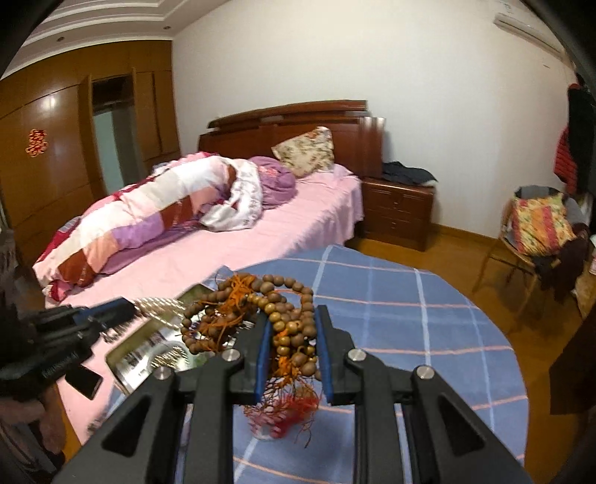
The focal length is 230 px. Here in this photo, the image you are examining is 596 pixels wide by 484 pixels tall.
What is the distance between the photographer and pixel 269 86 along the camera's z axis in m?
1.799

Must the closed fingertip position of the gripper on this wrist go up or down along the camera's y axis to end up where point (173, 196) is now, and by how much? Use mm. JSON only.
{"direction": "up", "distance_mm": 281}

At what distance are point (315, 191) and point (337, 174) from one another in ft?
0.969

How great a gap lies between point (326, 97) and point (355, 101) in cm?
30.7

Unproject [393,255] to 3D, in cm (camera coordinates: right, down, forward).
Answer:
(72.3, 0.6, 150.1)

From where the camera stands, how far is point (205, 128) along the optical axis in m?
2.428

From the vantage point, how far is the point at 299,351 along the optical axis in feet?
0.339

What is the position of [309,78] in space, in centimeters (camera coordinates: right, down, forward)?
(16.9, -157.7, 159.5)

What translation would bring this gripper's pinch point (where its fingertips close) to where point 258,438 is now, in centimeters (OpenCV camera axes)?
(-3.5, 15.8, 5.4)

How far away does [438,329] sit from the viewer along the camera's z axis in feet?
0.893

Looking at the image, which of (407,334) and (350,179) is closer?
(407,334)

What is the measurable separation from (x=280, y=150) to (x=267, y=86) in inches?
33.27

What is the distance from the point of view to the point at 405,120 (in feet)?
4.700

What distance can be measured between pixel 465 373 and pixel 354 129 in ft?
5.682

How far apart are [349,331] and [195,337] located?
22.8 cm

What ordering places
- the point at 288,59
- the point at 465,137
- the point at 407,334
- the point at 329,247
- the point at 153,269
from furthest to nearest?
the point at 288,59 > the point at 465,137 > the point at 153,269 > the point at 329,247 > the point at 407,334

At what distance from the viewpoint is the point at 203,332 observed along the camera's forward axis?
121 mm

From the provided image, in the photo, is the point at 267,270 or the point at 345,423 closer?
the point at 345,423

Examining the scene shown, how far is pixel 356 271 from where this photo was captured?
15.96 inches

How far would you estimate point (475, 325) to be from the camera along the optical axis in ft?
0.834

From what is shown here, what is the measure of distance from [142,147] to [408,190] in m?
2.937

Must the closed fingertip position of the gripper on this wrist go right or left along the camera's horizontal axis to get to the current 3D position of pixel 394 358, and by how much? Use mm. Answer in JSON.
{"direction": "right", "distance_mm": 134}

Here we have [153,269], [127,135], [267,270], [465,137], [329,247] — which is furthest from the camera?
[127,135]

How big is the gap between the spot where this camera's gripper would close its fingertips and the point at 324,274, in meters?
0.283

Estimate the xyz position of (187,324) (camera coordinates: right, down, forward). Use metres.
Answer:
(-0.068, 0.046, 0.136)

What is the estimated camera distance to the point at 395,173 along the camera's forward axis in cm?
150.6

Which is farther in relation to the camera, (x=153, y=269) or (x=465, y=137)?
(x=465, y=137)
